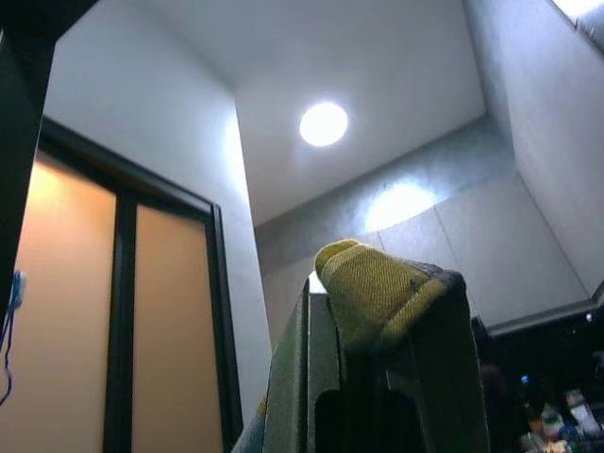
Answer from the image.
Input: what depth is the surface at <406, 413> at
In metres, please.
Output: roughly 0.064 metres
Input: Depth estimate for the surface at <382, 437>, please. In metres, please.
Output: roughly 0.066 metres
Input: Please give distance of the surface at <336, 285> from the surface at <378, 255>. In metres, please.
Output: roughly 0.011 metres
